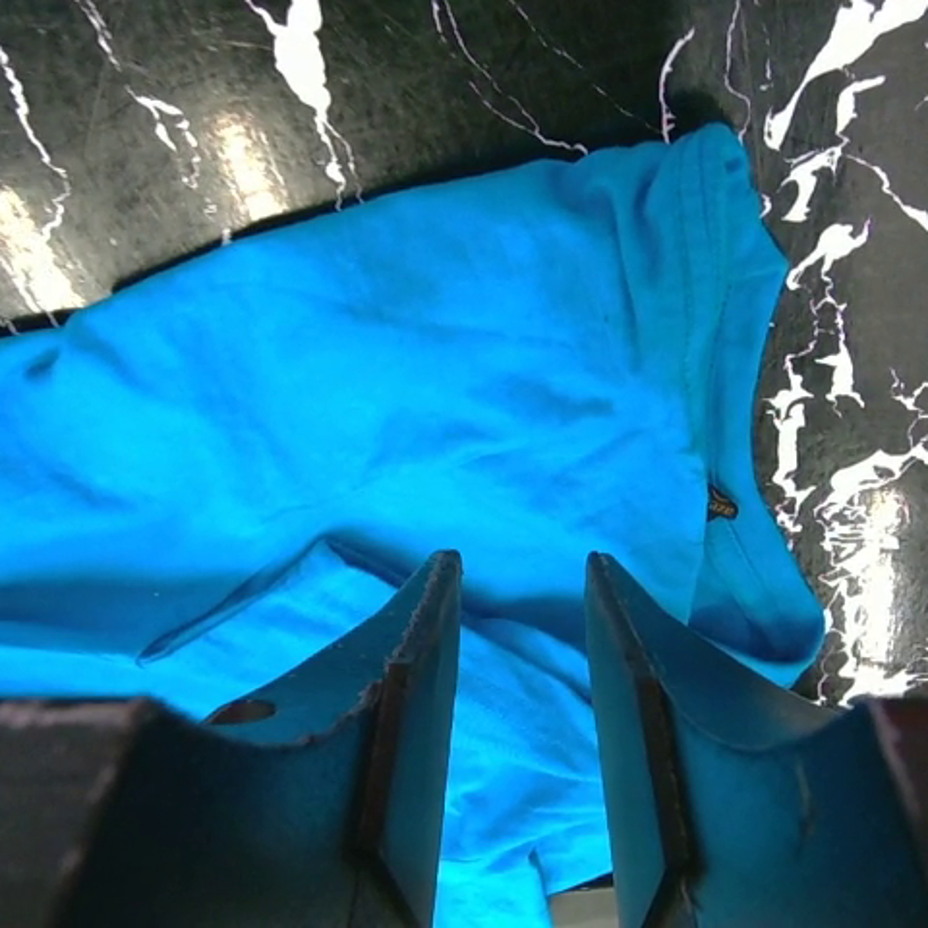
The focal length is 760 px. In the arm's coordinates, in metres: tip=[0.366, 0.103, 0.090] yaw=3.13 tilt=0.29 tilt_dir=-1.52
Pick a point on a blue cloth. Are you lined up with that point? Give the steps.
Blue cloth: pixel (163, 493)
Spot straight below the gripper: (527, 400)
Gap right in the picture ≈ -0.113 m
Gap up in the picture ≈ -0.033 m
Picture right, in the arm's axes = (cos(yaw), sin(yaw)) = (cos(3.13), sin(3.13)) = (-1.000, 0.012)
Picture up, in the arm's axes = (-sin(yaw), cos(yaw)) = (-0.012, -1.000)
Move = gap right × picture right + gap up × picture up = -0.113 × (-1.000, 0.012) + (-0.033) × (-0.012, -1.000) = (0.113, 0.032) m
Target = tip + move = (0.366, 0.103) + (0.113, 0.032) = (0.479, 0.135) m
Length of the move = √(0.113² + 0.032²) = 0.117 m
Lined up (within 0.02 m)? 0.117 ≥ 0.02, so no
